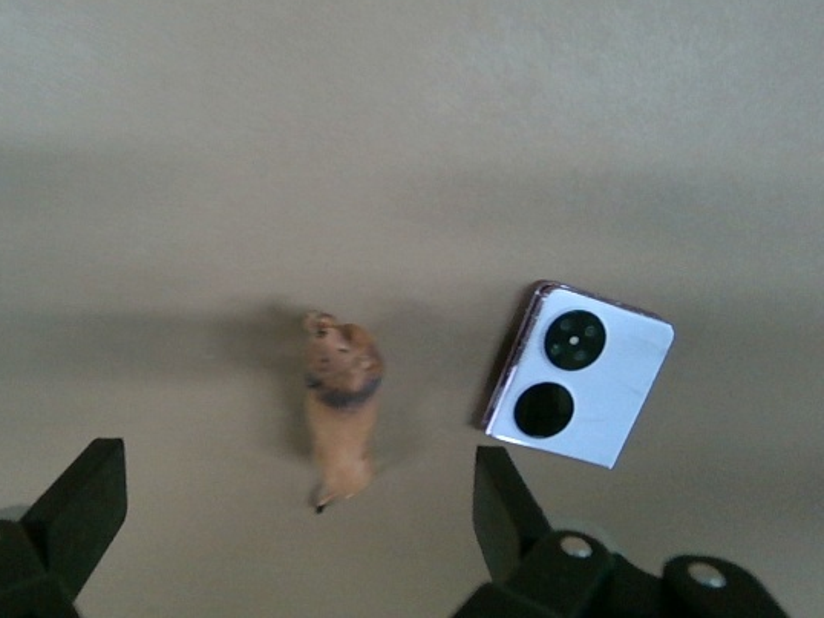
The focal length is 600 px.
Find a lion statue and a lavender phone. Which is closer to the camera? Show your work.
Lion statue: pixel (342, 411), depth ≈ 24.4 cm
Lavender phone: pixel (581, 378), depth ≈ 29.6 cm
Compare the depths: 24.4 < 29.6
Closer to the camera: lion statue
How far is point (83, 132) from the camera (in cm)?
27.0
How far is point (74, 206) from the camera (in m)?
0.28
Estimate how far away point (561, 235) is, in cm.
29.3
